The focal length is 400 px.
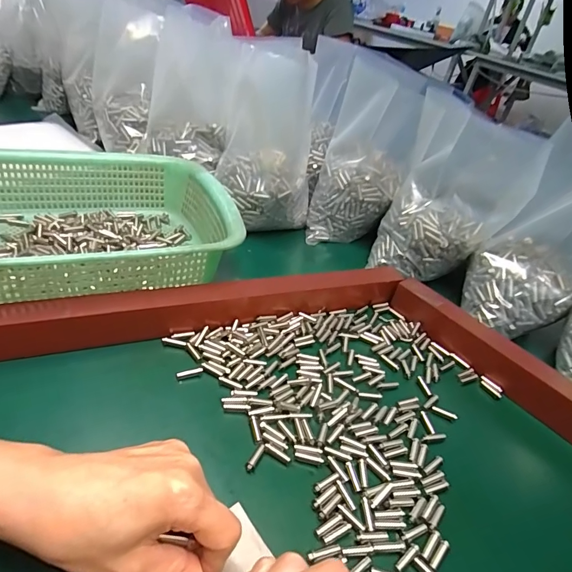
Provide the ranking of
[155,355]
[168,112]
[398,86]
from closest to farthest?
[155,355], [398,86], [168,112]

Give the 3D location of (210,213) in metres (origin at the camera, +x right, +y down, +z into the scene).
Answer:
(-0.087, -0.084, 0.464)

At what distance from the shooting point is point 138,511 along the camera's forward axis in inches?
7.34

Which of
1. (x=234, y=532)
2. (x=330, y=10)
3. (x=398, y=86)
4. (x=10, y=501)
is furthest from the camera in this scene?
(x=330, y=10)

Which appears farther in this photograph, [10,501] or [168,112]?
[168,112]

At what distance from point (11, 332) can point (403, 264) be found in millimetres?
404

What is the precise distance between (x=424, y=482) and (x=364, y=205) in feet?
1.11

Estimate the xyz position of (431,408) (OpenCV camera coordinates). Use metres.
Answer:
(0.127, 0.107, 0.348)

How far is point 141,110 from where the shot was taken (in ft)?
1.97

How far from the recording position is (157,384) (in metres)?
0.32

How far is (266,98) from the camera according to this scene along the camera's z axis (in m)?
0.49

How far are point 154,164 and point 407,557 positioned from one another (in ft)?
1.54

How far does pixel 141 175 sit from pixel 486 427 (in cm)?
49.2

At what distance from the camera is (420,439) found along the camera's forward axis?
31.9cm

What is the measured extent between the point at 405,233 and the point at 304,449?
0.29 m

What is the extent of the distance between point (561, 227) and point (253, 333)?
12.14 inches

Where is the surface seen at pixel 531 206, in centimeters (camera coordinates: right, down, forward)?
(25.5, -8.2, 41.6)

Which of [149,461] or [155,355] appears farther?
[155,355]

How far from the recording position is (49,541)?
0.588ft

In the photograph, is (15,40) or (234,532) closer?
(234,532)

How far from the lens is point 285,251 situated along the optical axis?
0.54 meters

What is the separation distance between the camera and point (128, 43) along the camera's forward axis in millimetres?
591

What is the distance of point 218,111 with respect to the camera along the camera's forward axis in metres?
0.52
